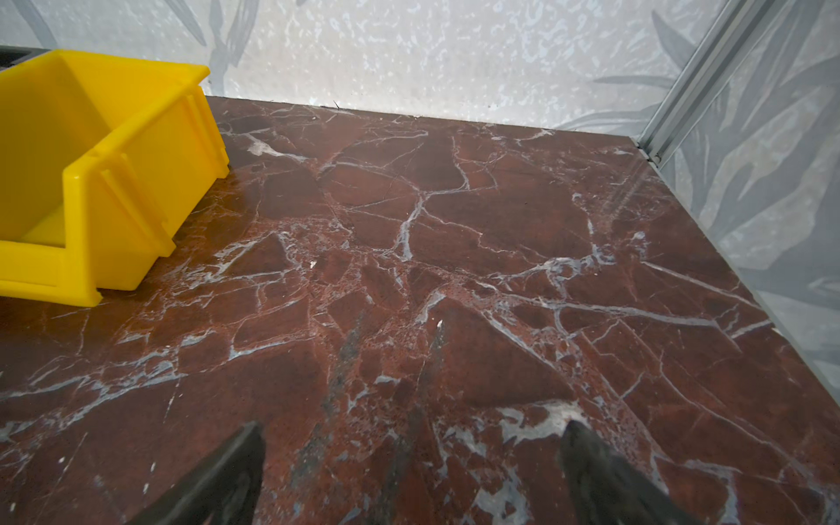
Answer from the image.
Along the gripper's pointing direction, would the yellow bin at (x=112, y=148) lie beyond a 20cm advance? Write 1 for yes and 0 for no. 0
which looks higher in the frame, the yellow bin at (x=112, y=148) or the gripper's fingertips the yellow bin at (x=112, y=148)
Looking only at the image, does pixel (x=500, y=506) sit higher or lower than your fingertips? lower
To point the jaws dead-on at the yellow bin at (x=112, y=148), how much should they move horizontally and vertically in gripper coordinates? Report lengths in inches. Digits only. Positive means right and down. -6.3, -2.7
